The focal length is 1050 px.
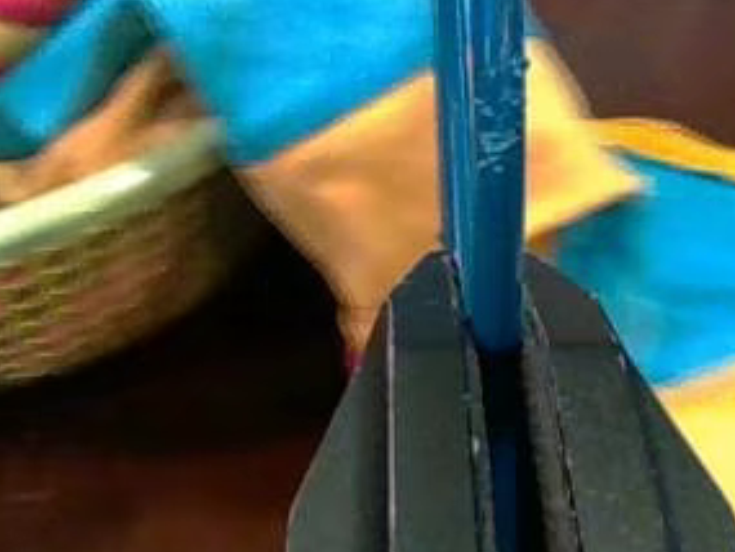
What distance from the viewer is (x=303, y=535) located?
7.6 centimetres

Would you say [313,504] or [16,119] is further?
[16,119]

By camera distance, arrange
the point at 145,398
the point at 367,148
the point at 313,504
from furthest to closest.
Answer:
1. the point at 145,398
2. the point at 367,148
3. the point at 313,504

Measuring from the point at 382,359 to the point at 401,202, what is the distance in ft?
0.517

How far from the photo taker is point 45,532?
0.288 metres

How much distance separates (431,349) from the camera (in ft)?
0.289

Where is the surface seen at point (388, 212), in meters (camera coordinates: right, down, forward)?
(0.005, -0.015, 0.245)

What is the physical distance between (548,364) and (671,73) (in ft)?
1.198

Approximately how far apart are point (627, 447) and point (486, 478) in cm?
1.1

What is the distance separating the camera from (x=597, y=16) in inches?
18.25

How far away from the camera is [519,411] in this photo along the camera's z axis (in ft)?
0.293

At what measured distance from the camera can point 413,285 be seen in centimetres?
9.6

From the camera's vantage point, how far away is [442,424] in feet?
0.266

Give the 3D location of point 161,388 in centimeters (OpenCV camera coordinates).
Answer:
(-6.2, 3.2, 31.9)

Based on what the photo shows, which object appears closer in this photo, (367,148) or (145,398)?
(367,148)

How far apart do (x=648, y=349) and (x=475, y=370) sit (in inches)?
8.50

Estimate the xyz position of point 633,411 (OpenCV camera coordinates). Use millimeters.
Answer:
(20, 10, 82)

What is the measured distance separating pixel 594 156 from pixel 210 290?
13.0cm

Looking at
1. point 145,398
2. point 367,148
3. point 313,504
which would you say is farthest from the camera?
point 145,398

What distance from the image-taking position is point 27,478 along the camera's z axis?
0.988 feet

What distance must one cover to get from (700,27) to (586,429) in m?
0.406

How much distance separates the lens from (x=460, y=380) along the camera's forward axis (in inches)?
3.35
